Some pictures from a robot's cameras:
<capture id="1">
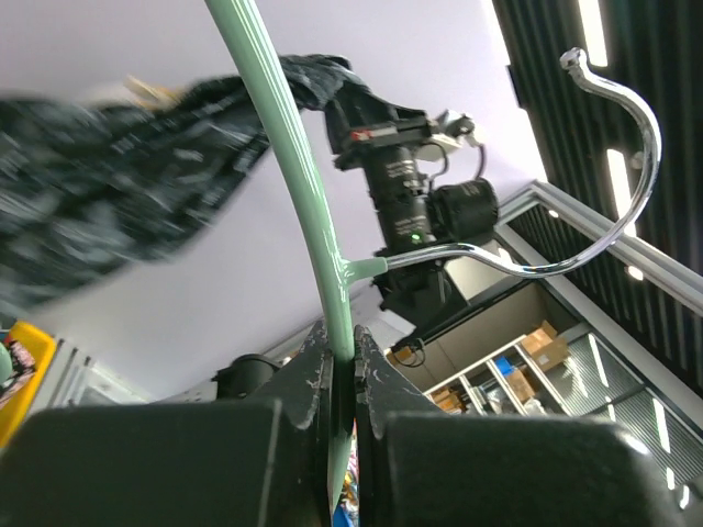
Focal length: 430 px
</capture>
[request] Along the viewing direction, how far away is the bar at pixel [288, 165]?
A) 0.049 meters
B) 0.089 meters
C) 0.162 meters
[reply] B
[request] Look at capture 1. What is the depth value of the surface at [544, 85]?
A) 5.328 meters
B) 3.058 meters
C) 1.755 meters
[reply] B
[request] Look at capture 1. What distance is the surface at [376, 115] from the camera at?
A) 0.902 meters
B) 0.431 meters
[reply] B
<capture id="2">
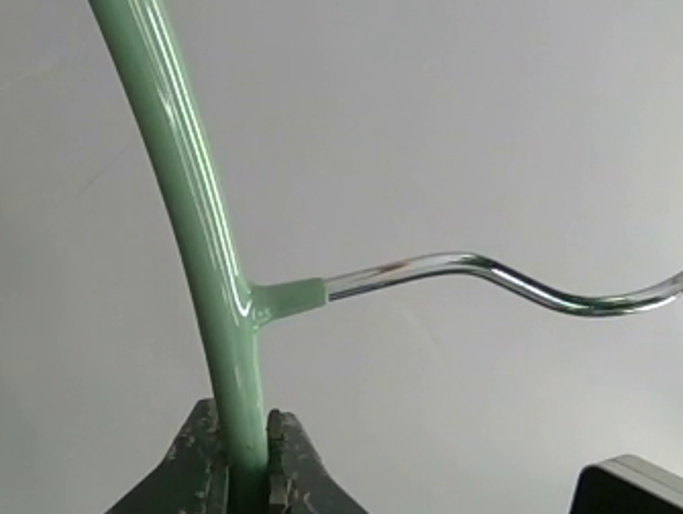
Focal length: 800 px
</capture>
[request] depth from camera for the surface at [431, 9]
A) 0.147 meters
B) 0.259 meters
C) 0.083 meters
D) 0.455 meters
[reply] D
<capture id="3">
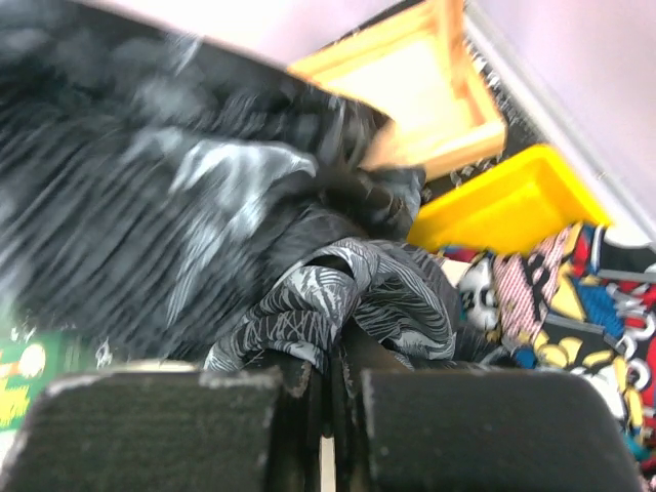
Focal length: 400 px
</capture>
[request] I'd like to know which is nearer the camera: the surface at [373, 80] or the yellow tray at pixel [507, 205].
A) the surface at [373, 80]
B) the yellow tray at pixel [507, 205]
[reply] B
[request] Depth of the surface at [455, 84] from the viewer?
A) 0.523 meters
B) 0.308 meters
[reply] A
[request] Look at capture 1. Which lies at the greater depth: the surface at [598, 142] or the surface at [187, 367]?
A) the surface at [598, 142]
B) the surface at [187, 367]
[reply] A
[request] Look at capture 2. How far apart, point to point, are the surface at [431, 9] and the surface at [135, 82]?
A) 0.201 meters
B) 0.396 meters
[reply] B
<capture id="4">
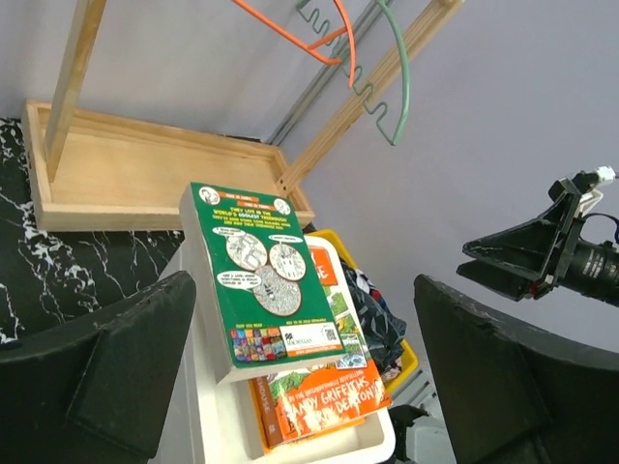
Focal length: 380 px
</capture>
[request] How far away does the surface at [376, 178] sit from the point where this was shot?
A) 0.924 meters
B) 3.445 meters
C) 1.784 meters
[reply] A
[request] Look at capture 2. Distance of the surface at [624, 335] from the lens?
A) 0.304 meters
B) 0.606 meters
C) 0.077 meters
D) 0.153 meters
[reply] B
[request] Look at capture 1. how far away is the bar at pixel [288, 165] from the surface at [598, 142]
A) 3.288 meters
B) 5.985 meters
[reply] A
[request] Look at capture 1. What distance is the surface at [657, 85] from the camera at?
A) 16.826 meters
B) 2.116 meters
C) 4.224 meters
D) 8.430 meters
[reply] B
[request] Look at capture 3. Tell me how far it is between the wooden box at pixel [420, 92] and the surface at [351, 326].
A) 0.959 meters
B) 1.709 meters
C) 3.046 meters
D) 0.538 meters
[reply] D
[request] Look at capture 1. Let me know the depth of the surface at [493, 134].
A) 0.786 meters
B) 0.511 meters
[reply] A
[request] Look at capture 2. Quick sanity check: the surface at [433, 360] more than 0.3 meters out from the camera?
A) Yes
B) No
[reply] A
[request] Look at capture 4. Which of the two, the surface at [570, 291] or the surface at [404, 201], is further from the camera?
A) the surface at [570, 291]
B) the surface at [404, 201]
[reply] B
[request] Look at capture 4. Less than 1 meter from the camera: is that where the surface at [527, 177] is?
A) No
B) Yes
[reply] B
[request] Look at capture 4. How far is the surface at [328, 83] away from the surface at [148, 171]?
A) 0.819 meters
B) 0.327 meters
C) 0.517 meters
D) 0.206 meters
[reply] C
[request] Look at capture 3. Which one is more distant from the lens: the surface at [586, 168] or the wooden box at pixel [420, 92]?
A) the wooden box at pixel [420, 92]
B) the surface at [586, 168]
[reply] A
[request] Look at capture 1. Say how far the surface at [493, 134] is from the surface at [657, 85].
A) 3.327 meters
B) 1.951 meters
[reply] B
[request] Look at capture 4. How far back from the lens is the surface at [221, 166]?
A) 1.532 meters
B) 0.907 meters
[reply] B
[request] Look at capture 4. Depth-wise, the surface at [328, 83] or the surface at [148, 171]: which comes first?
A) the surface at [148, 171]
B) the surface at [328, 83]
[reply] A
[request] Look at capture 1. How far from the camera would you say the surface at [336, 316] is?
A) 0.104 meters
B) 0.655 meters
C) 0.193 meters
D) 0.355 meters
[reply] A
